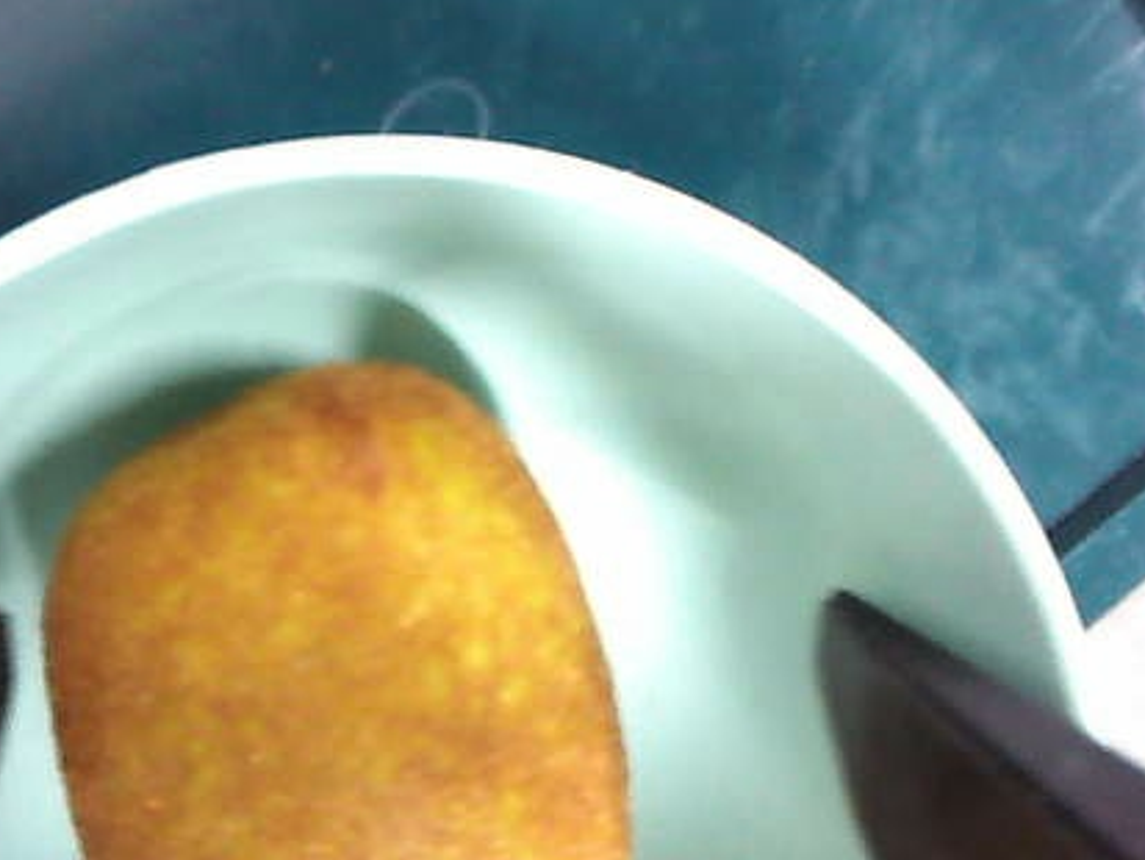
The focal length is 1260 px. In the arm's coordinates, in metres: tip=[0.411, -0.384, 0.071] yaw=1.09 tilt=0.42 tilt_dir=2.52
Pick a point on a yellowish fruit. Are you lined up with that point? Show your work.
Yellowish fruit: at (339, 683)
Spot straight below the gripper: (430, 634)
Gap right in the picture ≈ -0.009 m
Gap up in the picture ≈ -0.002 m
Picture right, in the arm's axes = (cos(yaw), sin(yaw)) = (cos(1.09), sin(1.09)) = (0.462, 0.887)
Picture up, in the arm's axes = (-sin(yaw), cos(yaw)) = (-0.887, 0.462)
Move = gap right * picture right + gap up * picture up = -0.009 * (0.462, 0.887) + (-0.002) * (-0.887, 0.462) = (-0.002, -0.009) m
Goal = tip + move = (0.411, -0.384) + (-0.002, -0.009) = (0.409, -0.393) m
Length of the move = sqrt((-0.002)^2 + (-0.009)^2) = 0.009 m
Lined up (within 0.02 m)? 0.009 < 0.02, so yes
